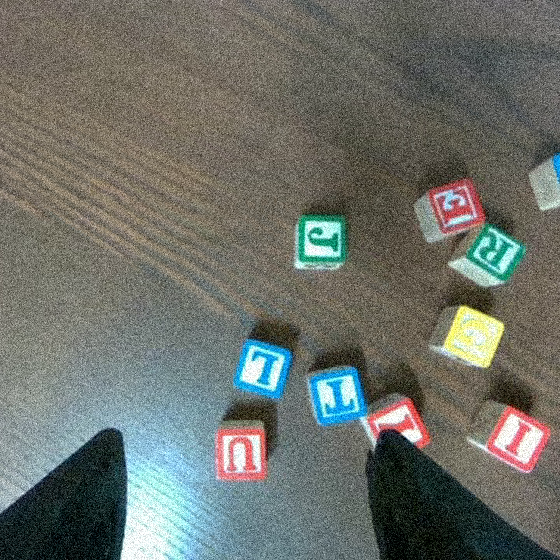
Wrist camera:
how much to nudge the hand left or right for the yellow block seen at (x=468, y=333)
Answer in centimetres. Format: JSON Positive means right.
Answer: {"right_cm": 14}
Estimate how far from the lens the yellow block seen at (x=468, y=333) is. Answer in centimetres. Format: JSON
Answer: {"answer_cm": 31}
